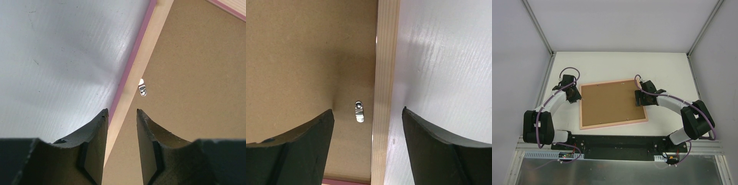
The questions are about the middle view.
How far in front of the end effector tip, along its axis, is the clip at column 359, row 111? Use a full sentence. To be level with the clip at column 359, row 111, the gripper must still advance 0.9 centimeters.
